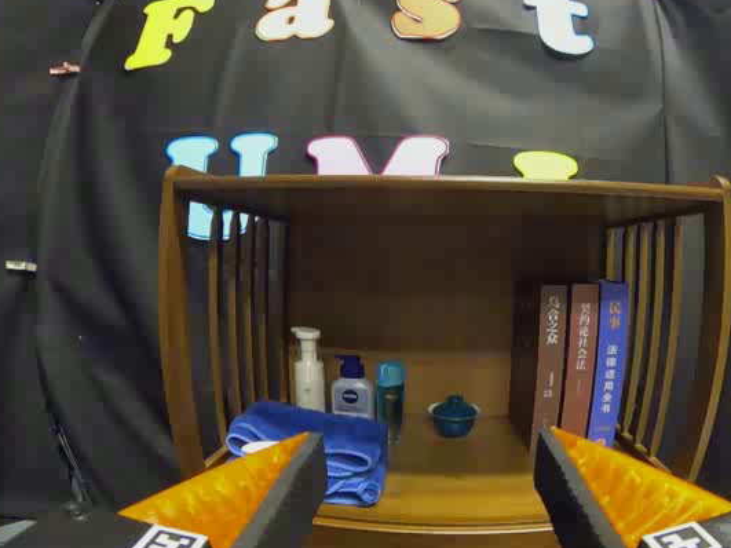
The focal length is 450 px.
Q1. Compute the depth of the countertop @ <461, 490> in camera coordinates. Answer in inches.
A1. 17.9 in

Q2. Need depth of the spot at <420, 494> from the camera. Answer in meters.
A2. 0.452 m

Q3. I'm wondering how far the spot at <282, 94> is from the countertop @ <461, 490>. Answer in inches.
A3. 42.5 in

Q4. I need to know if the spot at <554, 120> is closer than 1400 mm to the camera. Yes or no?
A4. yes

